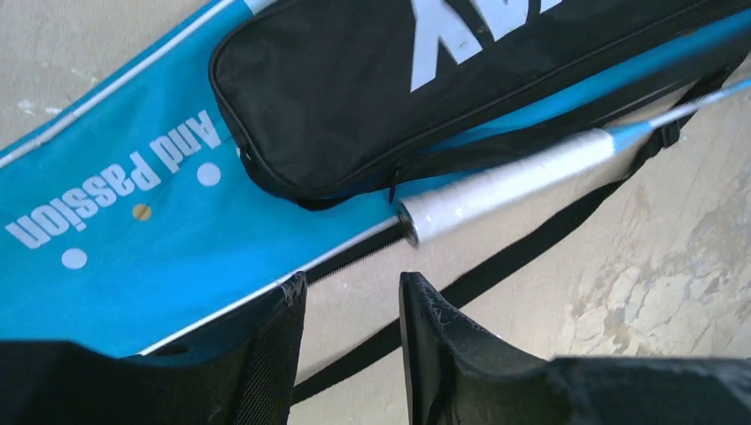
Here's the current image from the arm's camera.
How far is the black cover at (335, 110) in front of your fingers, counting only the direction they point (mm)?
approximately 89 millimetres

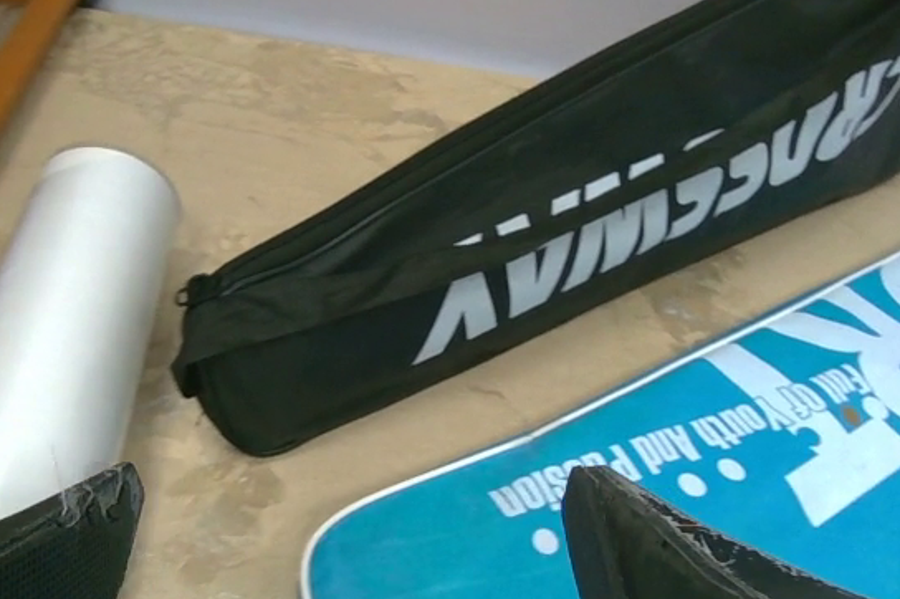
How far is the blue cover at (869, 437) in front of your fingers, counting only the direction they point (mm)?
approximately 121 millimetres

